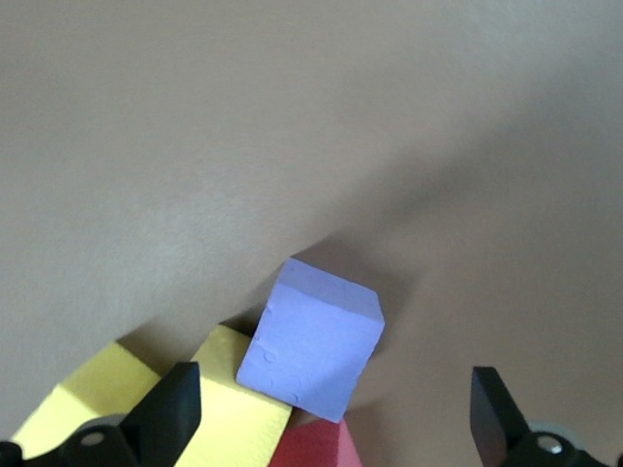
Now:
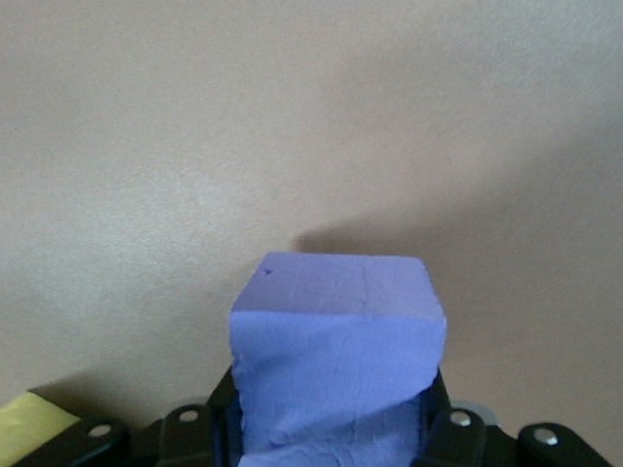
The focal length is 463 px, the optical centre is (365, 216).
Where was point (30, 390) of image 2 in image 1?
[219, 325]
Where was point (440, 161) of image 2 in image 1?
[493, 121]
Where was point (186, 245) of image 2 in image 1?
[325, 202]
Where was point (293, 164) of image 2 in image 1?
[394, 136]
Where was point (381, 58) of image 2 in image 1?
[446, 58]
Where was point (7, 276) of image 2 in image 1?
[198, 242]
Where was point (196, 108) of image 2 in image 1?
[325, 106]
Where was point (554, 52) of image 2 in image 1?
[559, 41]
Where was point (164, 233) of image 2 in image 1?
[309, 196]
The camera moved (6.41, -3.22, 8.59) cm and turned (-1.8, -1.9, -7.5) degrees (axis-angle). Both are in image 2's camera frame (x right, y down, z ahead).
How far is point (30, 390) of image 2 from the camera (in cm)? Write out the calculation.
In image 1: (219, 325)
Lens distortion: small
Without the rotation = (219, 325) rotated by (1.8, 1.9, 7.5) degrees = (225, 290)
Shift in x = 225 − 30 = 195 px
Pixels from centre = 225 − 365 = -140 px
Depth = (focal length × move right − pixels from centre × move ahead) / shift = (463 × 6.41 − (-140) × 8.59) / 195 = (2967.83 − (-1202.6)) / 195 = 4170.43 / 195 = 21.4 cm
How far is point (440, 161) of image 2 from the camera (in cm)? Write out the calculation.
In image 1: (493, 121)
Lens distortion: small
Without the rotation = (493, 121) rotated by (1.8, 1.9, 7.5) degrees = (523, 124)
Shift in x = 523 − 440 = 83 px
Pixels from centre = 523 − 365 = 158 px
Depth = (focal length × move right − pixels from centre × move ahead) / shift = (463 × 6.41 − 158 × 8.59) / 83 = (2967.83 − 1357.22) / 83 = 1610.61 / 83 = 19.4 cm
